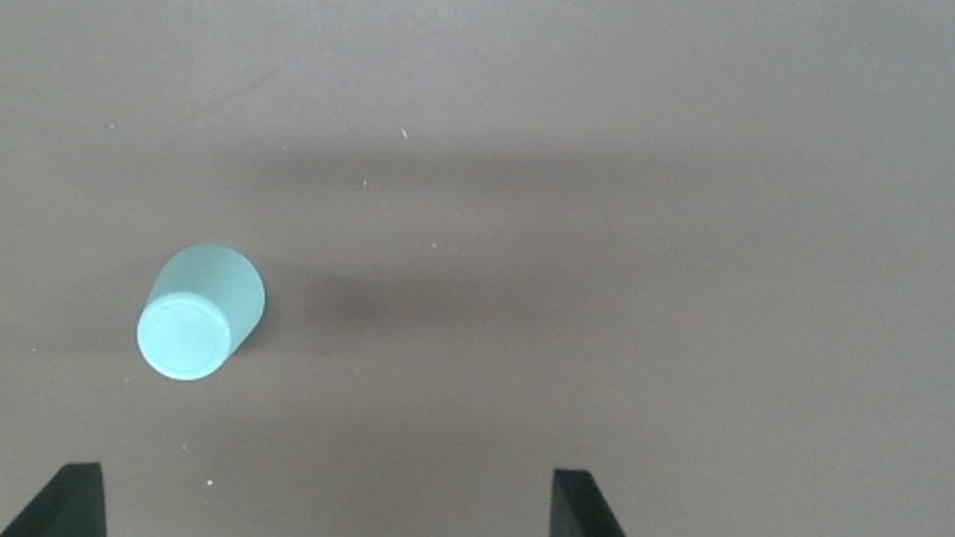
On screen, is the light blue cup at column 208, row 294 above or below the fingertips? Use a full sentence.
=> The light blue cup at column 208, row 294 appears above the fingertips in the picture.
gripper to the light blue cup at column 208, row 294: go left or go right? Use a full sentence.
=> To bring the tool in line with the light blue cup at column 208, row 294, nudge it left.
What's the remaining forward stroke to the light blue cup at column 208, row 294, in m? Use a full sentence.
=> The gripper's remaining advance to be level with the light blue cup at column 208, row 294 is 0.298 m.
